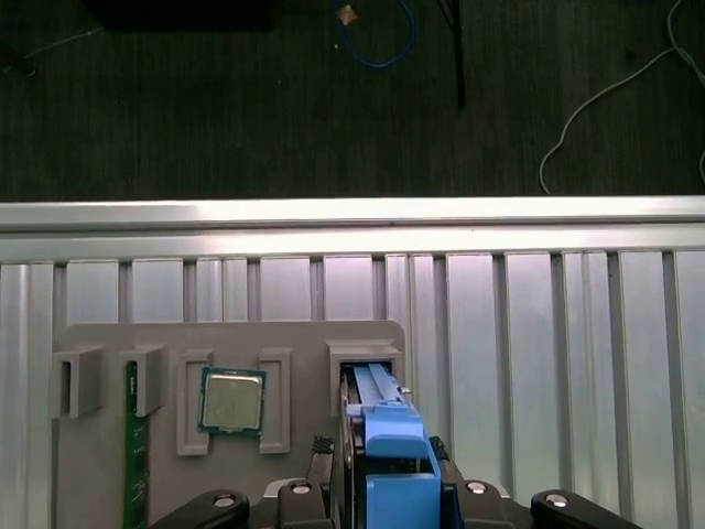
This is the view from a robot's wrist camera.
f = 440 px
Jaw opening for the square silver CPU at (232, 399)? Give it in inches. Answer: 1.4 inches.
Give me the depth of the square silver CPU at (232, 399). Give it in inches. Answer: 9.7 inches.
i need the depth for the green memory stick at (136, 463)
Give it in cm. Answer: 23.7 centimetres.
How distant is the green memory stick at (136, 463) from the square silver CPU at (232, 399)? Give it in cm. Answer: 6.2 centimetres.
